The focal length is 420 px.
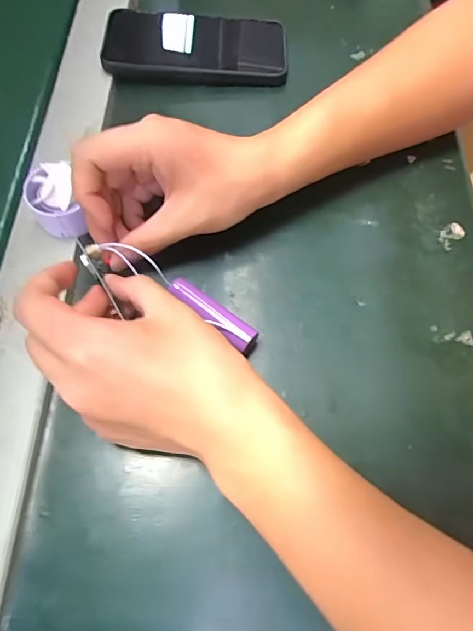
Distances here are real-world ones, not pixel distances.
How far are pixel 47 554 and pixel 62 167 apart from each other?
23.4 centimetres

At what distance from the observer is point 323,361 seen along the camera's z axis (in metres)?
0.275

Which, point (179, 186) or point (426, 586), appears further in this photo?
point (179, 186)

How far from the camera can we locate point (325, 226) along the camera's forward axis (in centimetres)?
31.8

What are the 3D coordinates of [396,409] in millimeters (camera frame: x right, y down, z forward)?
(100, 59, 264)

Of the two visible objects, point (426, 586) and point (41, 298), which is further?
point (41, 298)

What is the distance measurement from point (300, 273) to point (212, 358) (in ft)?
0.388

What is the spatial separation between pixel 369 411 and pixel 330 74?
12.87 inches

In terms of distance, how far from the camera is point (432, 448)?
0.832 feet

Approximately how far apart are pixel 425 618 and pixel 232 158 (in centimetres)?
25.3

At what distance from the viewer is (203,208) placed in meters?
0.269

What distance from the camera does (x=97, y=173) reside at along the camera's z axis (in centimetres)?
24.7

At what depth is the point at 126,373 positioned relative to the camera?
196 mm

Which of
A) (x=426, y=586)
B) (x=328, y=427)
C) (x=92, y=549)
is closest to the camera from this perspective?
(x=426, y=586)

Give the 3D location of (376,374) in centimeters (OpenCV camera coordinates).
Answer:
(9.1, 3.8, 27.3)

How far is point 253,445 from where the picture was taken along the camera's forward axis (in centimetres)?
19.7

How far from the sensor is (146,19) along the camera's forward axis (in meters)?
0.380

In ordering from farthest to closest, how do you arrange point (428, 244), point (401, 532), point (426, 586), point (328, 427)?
point (428, 244), point (328, 427), point (401, 532), point (426, 586)

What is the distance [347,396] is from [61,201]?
227 mm

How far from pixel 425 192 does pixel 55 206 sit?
0.274 meters

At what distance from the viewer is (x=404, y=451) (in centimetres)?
25.2

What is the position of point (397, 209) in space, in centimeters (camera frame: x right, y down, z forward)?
(12.3, -8.1, 32.2)

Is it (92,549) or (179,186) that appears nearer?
(92,549)
